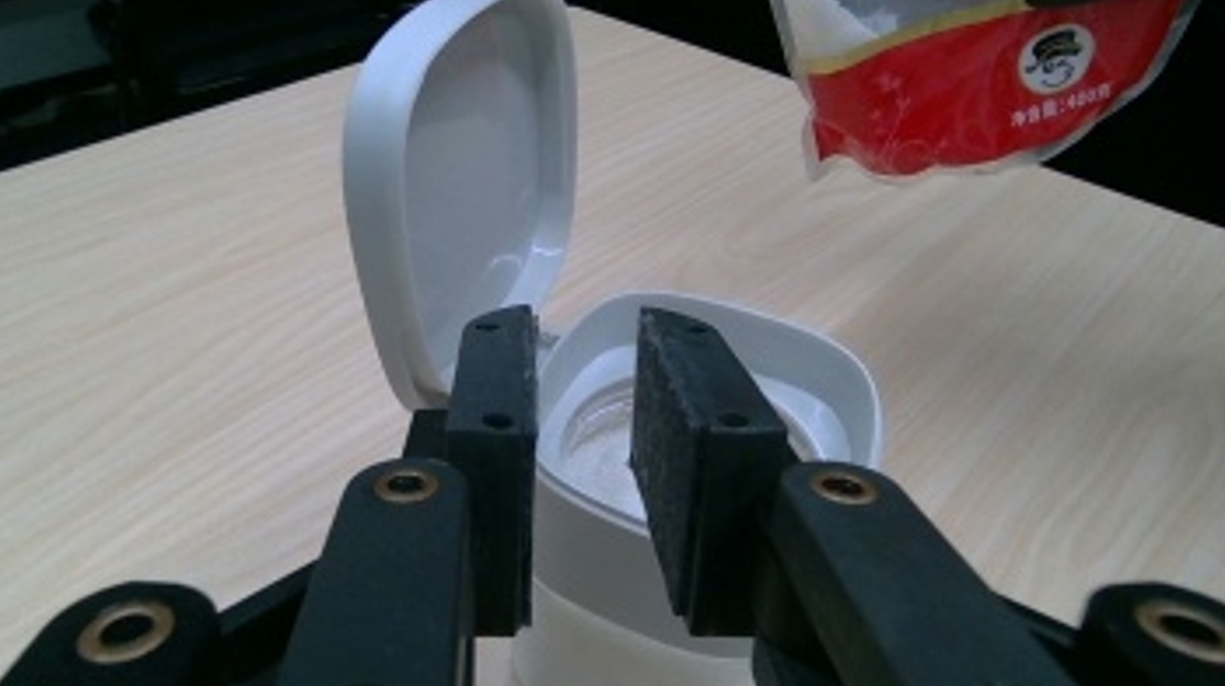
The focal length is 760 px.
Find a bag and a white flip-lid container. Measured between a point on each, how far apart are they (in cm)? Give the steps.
Bag: pixel (953, 82), depth: about 26.1 cm
White flip-lid container: pixel (460, 120), depth: about 14.8 cm
Difference in the image plane: about 16.8 cm
Depth difference = 26.1 - 14.8 = 11.3 cm
Distance = sqrt(difference in the image plane^2 + depth difference^2) = sqrt(16.8^2 + 11.3^2) = 20.2 cm
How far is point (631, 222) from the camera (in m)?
0.41
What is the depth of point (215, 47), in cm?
112.7
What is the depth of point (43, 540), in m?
0.26
